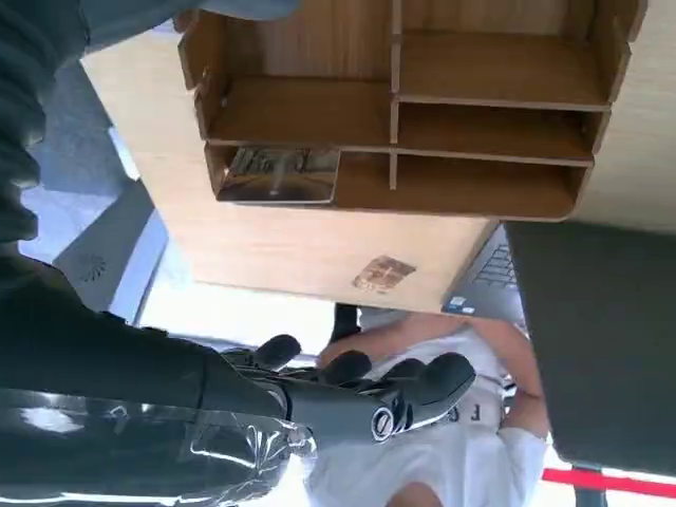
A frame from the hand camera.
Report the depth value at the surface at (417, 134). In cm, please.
23.7
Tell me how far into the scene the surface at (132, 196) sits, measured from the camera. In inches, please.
57.7
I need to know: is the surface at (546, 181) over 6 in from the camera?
Yes.
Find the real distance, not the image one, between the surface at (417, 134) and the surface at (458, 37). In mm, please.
58
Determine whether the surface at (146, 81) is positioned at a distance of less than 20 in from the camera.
Yes.
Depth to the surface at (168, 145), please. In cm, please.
43.7
